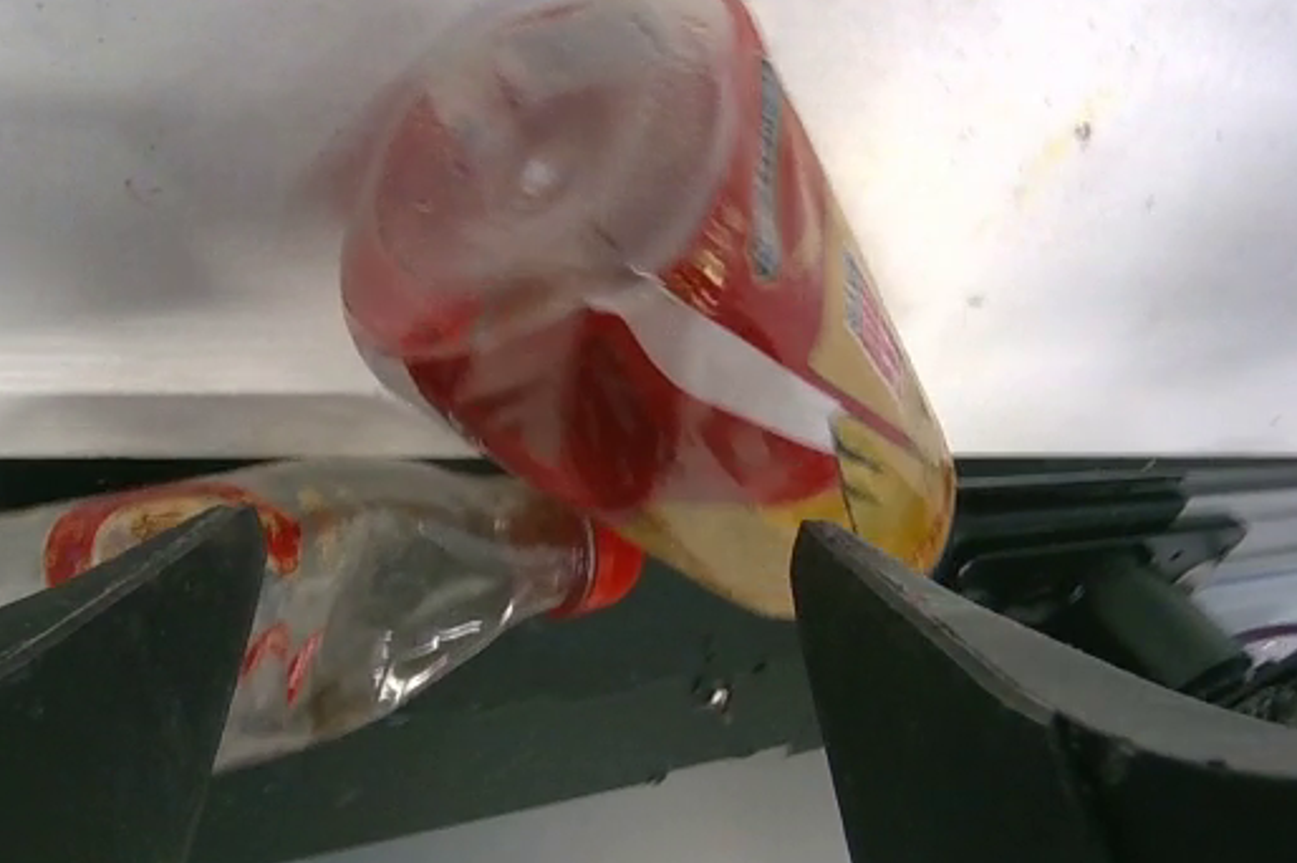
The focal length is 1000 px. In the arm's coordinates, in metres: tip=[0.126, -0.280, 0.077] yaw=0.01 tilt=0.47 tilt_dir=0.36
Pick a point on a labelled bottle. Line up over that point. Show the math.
Labelled bottle: at (404, 563)
Going straight down, the gripper lands at: (482, 464)
Error right in the image ≈ -0.010 m
Error up in the image ≈ -0.046 m
Image right, in the arm's axes = (cos(yaw), sin(yaw)) = (cos(0.01), sin(0.01)) = (1.000, 0.010)
Image up, in the arm's axes = (-sin(yaw), cos(yaw)) = (-0.010, 1.000)
Move = error right × image right + error up × image up = -0.010 × (1.000, 0.010) + (-0.046) × (-0.010, 1.000) = (-0.010, -0.046) m
Goal = tip + move = (0.126, -0.280) + (-0.010, -0.046) = (0.116, -0.326) m
Distance to move = √((-0.010)² + (-0.046)²) = 0.047 m
Lined up already (within 0.02 m)? 0.047 ≥ 0.02, so no
